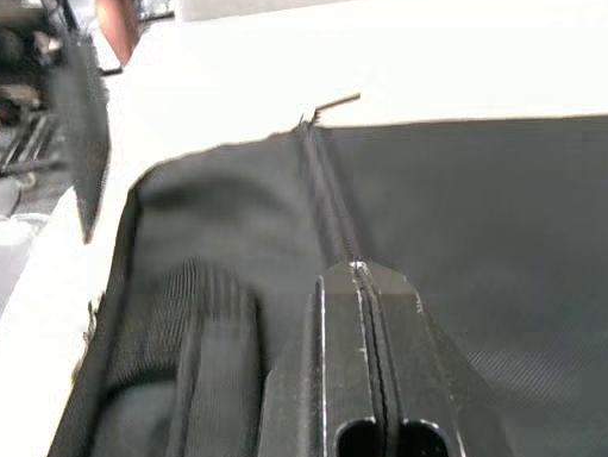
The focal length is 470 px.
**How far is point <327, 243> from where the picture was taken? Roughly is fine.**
Looks like 22 centimetres.

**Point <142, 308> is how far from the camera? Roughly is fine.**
Its depth is about 20 centimetres.

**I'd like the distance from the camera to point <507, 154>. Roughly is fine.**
Around 26 centimetres.

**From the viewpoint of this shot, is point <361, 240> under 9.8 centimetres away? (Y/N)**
N.

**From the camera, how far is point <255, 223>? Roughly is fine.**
Close to 24 centimetres.

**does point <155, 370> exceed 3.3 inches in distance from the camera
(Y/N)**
Y.

